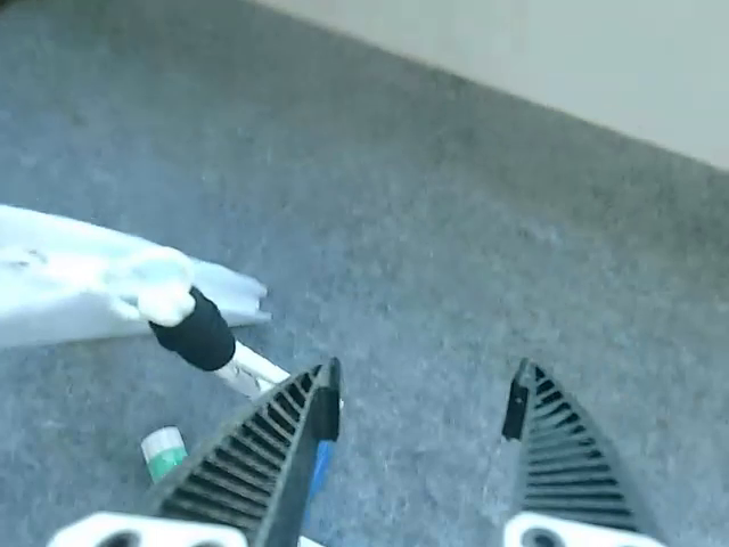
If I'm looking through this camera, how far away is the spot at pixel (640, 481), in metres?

About 0.272 metres

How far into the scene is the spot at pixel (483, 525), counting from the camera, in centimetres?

About 26.2 centimetres

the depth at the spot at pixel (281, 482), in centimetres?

About 9.0 centimetres

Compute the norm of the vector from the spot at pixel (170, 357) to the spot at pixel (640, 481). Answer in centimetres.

About 27.4 centimetres

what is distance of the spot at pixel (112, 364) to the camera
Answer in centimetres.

About 30.8 centimetres

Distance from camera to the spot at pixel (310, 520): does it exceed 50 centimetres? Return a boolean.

False

